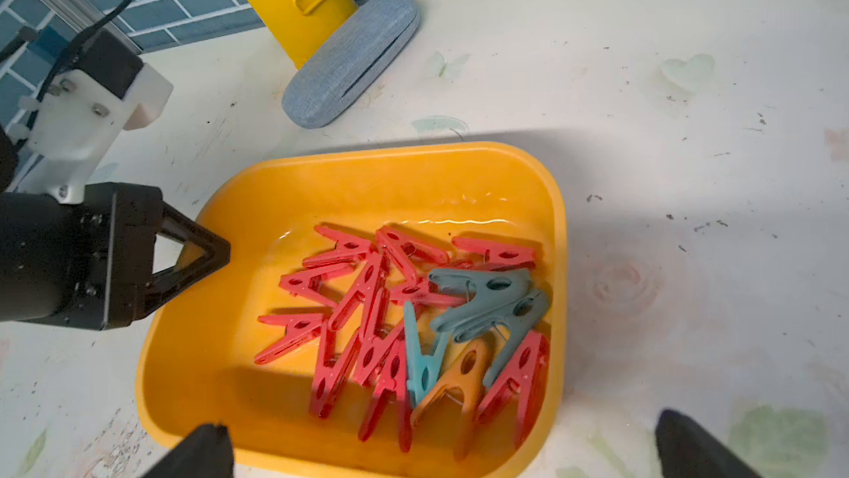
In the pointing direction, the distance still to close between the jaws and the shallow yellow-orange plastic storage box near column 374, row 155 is 20.9 cm.
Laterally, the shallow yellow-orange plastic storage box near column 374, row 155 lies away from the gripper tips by 3.9 cm left.
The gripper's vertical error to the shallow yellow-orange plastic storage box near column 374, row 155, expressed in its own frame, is 2.8 cm down.
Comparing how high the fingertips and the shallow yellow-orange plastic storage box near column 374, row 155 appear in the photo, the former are lower.
